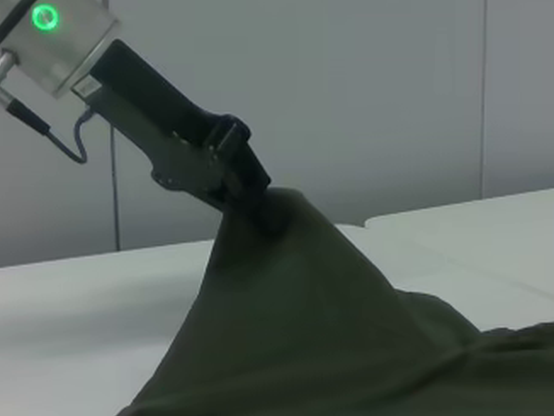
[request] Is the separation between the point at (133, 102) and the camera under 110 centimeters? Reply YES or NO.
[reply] YES
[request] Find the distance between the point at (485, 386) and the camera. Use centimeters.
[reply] 54.1 centimeters
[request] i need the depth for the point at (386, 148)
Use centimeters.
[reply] 100.5 centimeters
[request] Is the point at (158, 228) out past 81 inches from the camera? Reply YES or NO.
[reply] NO
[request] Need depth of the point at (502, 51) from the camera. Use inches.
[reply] 40.8 inches
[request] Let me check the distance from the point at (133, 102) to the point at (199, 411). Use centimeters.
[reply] 20.3 centimeters
